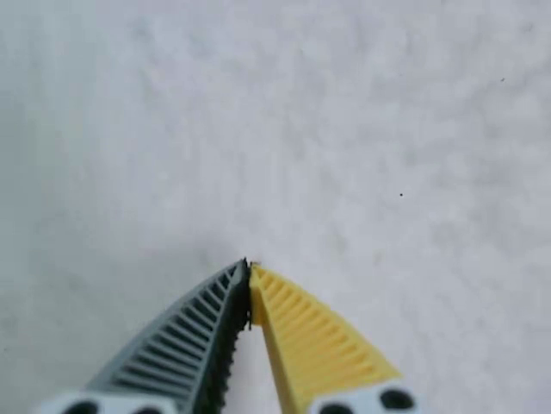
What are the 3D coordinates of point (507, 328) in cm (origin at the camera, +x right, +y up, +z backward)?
(8.0, -4.2, -13.6)

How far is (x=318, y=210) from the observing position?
14.4cm

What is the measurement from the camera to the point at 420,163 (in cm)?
14.6

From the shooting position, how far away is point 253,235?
5.60 inches

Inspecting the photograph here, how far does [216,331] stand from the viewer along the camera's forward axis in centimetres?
10.0

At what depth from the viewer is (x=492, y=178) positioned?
0.476 feet

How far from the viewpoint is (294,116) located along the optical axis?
15.0 centimetres

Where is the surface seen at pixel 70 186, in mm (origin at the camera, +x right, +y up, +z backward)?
(-77, 8, -146)

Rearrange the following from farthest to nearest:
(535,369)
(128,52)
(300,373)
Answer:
(128,52)
(535,369)
(300,373)

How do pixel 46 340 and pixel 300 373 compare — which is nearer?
pixel 300 373

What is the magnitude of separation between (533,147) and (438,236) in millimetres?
50

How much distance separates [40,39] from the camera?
0.157 metres

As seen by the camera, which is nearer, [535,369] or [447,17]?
[535,369]

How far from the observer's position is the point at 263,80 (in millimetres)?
153

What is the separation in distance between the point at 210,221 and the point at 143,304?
3.7 cm

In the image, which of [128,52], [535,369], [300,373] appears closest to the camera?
[300,373]

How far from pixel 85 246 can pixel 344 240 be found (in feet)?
0.310

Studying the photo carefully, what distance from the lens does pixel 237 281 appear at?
121 mm

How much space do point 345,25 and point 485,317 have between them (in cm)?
12.2

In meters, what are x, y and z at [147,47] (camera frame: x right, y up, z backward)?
(-0.052, 0.064, -0.156)

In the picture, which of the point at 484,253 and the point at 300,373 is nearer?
the point at 300,373

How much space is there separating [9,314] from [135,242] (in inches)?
1.98

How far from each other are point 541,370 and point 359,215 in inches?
3.21
